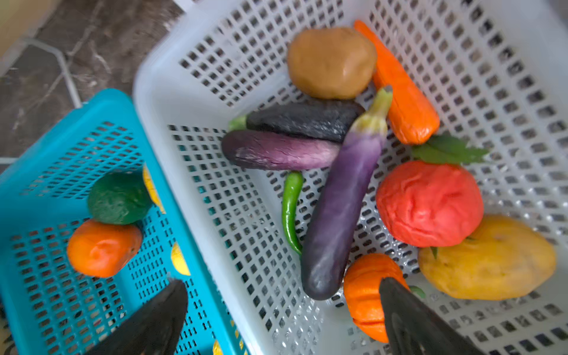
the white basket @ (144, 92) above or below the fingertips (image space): Above.
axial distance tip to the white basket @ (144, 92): 13.0 cm.
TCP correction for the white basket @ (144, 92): Left: 12.3 cm and up: 7.1 cm.
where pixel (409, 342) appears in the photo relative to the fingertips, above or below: Below.
